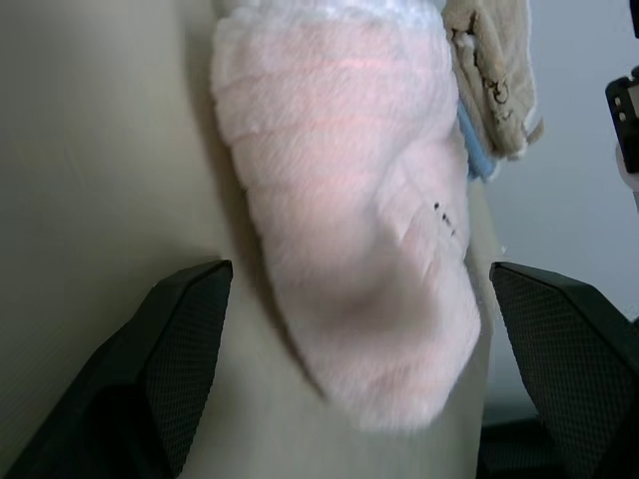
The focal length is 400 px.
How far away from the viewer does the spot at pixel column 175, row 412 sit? 0.067 meters
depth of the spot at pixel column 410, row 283 0.112 meters
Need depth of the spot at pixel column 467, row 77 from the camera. 0.352 meters
